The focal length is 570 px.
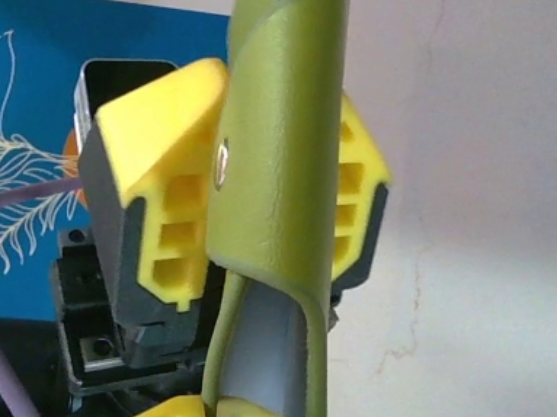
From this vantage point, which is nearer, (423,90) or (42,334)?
(42,334)

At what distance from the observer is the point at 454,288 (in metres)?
0.464

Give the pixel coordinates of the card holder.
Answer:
(290, 93)

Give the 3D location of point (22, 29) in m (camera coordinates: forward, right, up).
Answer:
(0.628, -0.293, 0.206)

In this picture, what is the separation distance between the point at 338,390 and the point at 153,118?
22.37 inches

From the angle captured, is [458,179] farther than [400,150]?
No

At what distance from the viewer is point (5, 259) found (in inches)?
24.95

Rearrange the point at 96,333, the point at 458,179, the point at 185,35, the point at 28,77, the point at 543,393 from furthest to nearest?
the point at 185,35 > the point at 28,77 > the point at 458,179 > the point at 543,393 > the point at 96,333

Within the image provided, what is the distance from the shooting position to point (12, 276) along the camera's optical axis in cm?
63.7

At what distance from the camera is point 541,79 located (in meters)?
0.395

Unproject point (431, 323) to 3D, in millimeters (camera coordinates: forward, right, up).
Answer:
(489, 125, -95)

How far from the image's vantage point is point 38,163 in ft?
2.109

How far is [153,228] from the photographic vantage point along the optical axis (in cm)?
13.6

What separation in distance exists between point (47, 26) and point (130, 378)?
57.1 centimetres

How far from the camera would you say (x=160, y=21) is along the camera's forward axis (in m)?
0.677

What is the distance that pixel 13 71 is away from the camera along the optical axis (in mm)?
628

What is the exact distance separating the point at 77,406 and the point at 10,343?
0.125 ft

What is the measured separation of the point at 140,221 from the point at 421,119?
433 mm
